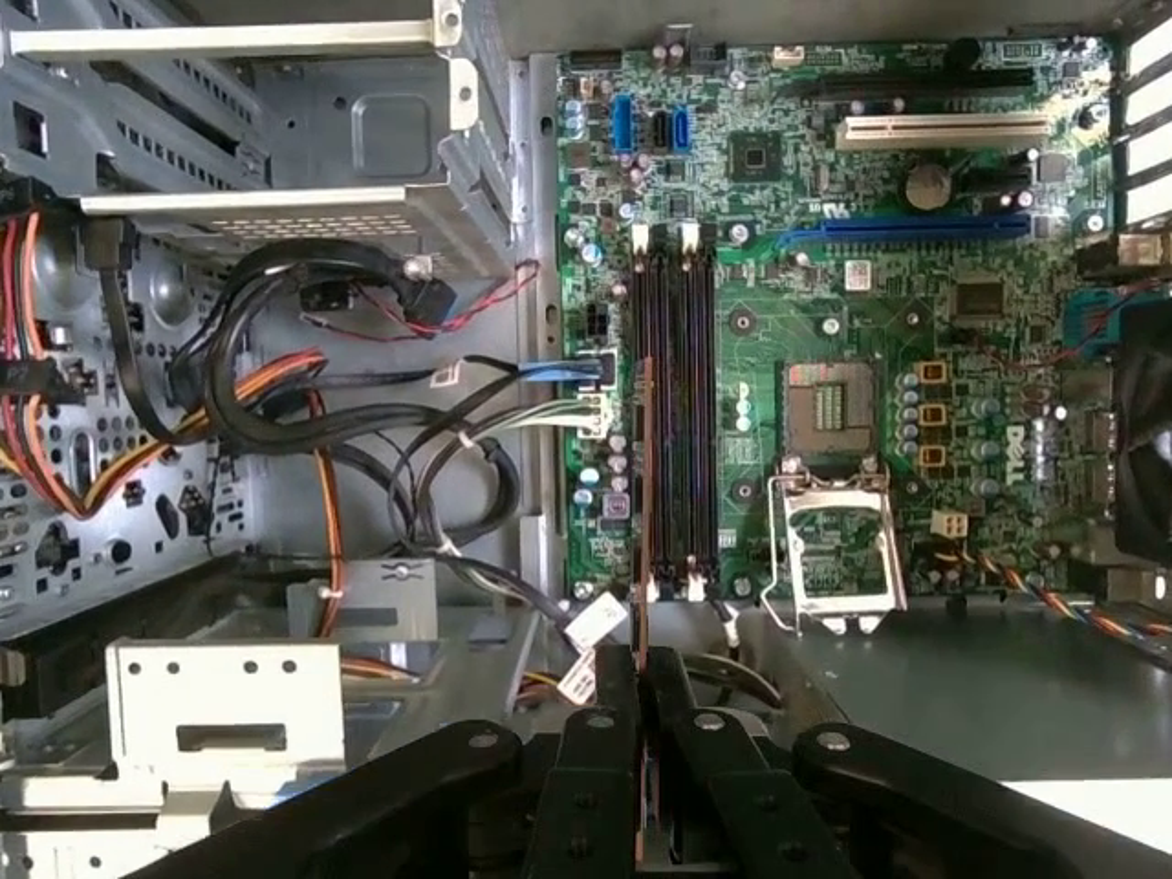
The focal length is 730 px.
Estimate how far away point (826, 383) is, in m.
0.32
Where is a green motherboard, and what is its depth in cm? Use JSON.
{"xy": [898, 328], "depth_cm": 31.9}
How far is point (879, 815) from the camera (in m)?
0.10
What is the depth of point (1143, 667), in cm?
26.1
